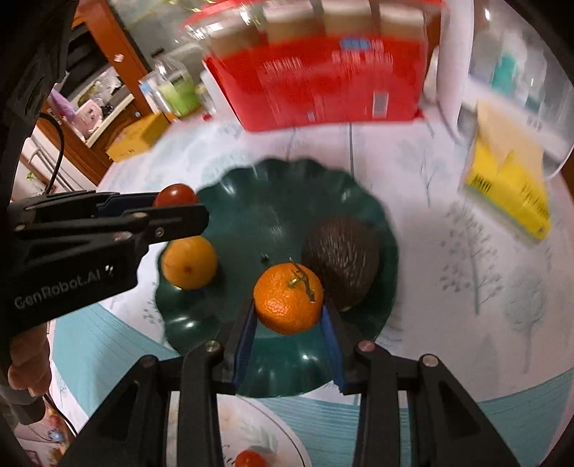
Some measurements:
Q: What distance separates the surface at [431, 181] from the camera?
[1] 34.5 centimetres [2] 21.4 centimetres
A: 2
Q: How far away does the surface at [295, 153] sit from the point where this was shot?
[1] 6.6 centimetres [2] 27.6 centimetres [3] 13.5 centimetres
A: 2
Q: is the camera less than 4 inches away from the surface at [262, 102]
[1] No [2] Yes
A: 1
